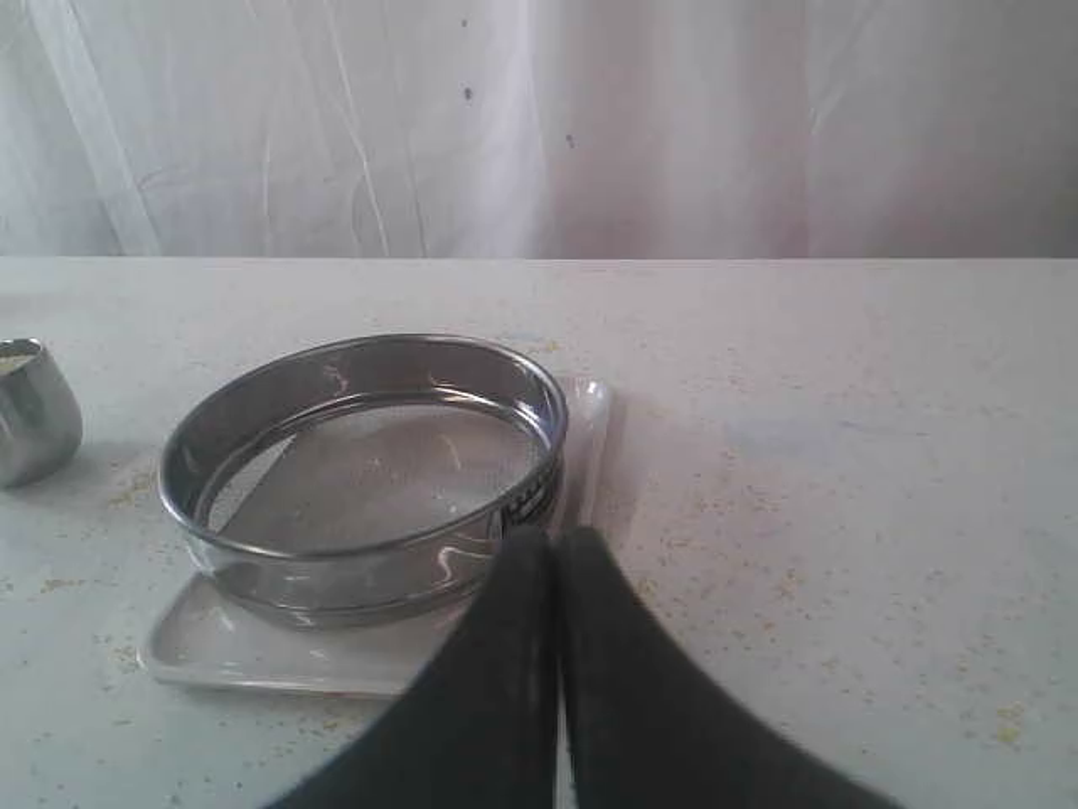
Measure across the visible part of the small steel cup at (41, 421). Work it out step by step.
Physical size: about 8.3 cm
Edge pixels: (41, 344), (41, 477)
Size in pixels = 477 - 344 = 133 px
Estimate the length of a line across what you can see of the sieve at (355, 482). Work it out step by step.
Physical size: about 18.7 cm
Edge pixels: (185, 532), (567, 421)
Size in pixels = sqrt((567 - 185)^2 + (532 - 421)^2) = 398 px
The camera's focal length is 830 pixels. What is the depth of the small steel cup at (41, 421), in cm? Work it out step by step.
Distance from the camera = focal length * physical size / size in pixels = 830 * 8.3 / 133 = 51.8 cm
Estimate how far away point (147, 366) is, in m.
0.664
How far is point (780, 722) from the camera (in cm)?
30.9
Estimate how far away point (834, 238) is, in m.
0.769
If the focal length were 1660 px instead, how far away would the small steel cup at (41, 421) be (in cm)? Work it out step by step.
Distance from the camera = focal length * physical size / size in pixels = 1660 * 8.3 / 133 = 103.6 cm
